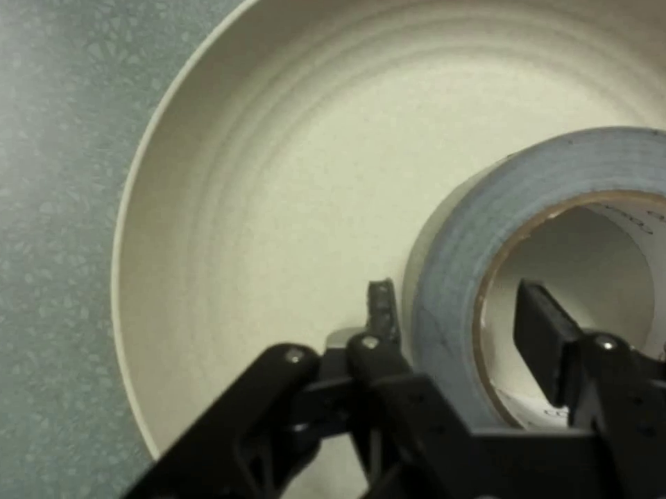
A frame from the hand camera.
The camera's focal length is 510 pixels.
From the lens, point (x=173, y=62) is about 213 mm away.
The image puts point (x=566, y=161) at a depth of 142 mm.
Measured from the camera, the farther of point (x=213, y=86) and point (x=527, y=303) is point (x=213, y=86).
The z-distance from the camera to point (x=288, y=124) is 203 mm.
